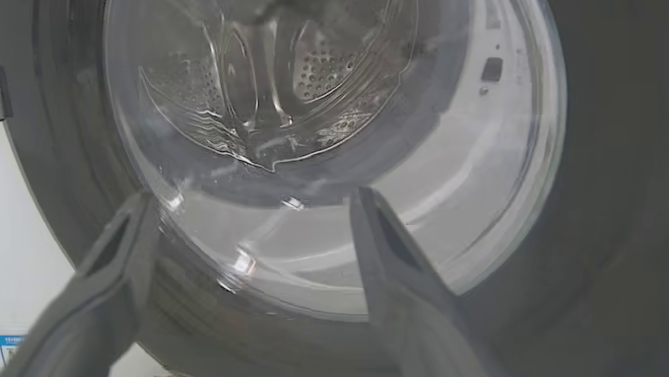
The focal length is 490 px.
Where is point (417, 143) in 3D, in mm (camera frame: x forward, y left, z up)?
(512, -83, 46)

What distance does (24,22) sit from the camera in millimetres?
322

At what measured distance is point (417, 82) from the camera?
49.2 cm

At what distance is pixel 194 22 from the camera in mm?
426

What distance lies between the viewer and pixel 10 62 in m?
0.33

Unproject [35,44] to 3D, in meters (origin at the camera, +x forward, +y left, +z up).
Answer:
(0.332, 0.222, 0.107)

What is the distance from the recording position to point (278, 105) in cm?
49.3

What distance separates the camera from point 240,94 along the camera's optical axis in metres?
0.48

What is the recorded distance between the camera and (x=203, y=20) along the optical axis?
1.403 ft

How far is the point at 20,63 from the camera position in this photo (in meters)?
0.33

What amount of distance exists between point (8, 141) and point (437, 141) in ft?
1.33

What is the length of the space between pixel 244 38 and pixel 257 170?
13.6cm

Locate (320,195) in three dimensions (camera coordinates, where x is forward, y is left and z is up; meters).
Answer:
(0.515, 0.017, -0.008)

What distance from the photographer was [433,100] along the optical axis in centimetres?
49.6
